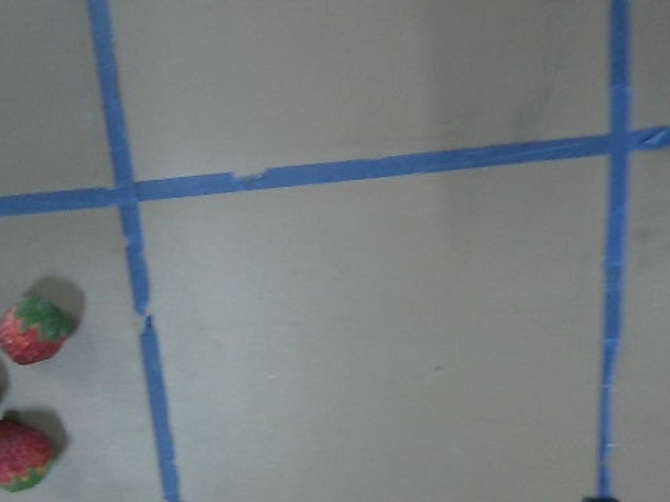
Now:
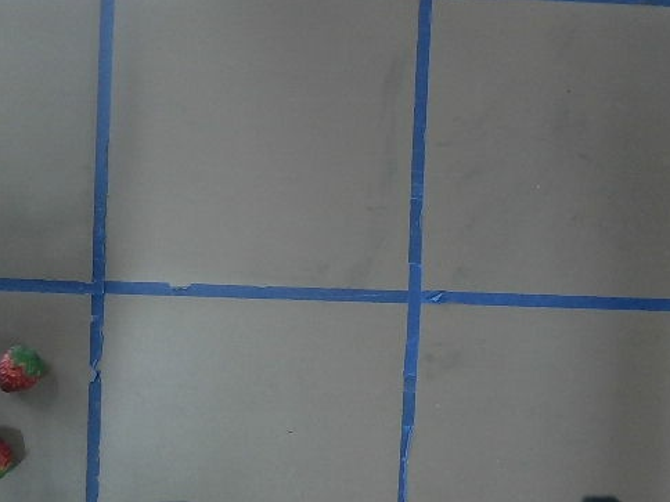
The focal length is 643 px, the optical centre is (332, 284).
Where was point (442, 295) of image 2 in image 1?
[663, 134]
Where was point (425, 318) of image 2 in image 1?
[637, 175]
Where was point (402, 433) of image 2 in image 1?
[605, 351]
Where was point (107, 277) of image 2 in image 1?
[137, 175]
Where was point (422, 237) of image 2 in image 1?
[628, 43]
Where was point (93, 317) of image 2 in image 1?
[127, 239]
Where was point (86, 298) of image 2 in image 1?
[112, 211]
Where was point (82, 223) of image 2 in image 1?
[80, 93]
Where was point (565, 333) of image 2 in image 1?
out of view
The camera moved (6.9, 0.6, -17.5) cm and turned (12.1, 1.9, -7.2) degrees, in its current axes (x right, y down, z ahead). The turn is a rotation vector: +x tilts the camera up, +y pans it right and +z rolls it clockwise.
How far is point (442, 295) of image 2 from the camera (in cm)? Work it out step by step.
Same point in image 1: (663, 134)
Lens distortion: small
With the camera's turn undone = (663, 134) rotated by (-12.1, -1.9, 7.2) degrees = (638, 313)
Shift in x = 638 - 442 = 196 px
Pixels from centre = 638 - 332 = 306 px
Depth = (focal length * move right - pixels from centre * move ahead) / shift = (643 * 6.9 - 306 * (-17.5)) / 196 = (4436.7 - (-5355)) / 196 = 9791.7 / 196 = 50.0 cm
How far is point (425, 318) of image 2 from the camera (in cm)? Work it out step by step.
Same point in image 1: (637, 175)
Lens distortion: small
With the camera's turn undone = (637, 175) rotated by (-12.1, -1.9, 7.2) degrees = (612, 349)
Shift in x = 612 - 425 = 187 px
Pixels from centre = 612 - 332 = 280 px
Depth = (focal length * move right - pixels from centre * move ahead) / shift = (643 * 6.9 - 280 * (-17.5)) / 187 = (4436.7 - (-4900)) / 187 = 9336.7 / 187 = 49.9 cm
